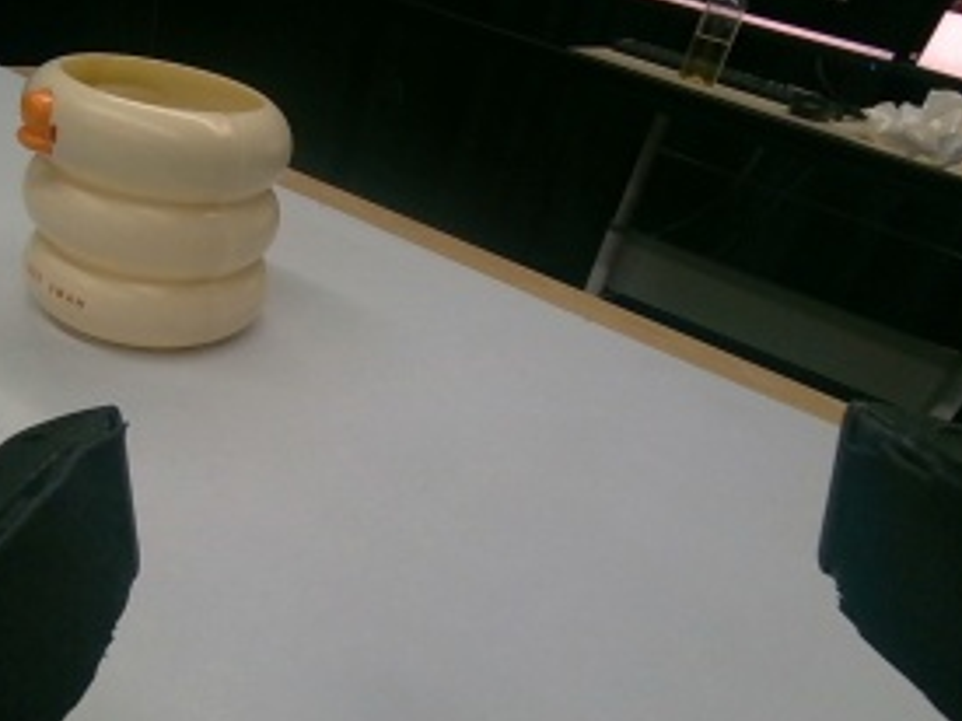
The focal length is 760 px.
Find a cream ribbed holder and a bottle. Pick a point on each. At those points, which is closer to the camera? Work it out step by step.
Cream ribbed holder: at (162, 145), depth ~ 27.0 cm
Bottle: at (718, 26), depth ~ 125.1 cm
Compare the depths: 27.0 < 125.1
Closer to the camera: cream ribbed holder
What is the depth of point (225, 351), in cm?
33.5
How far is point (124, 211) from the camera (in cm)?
28.2
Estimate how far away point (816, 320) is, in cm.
162.7
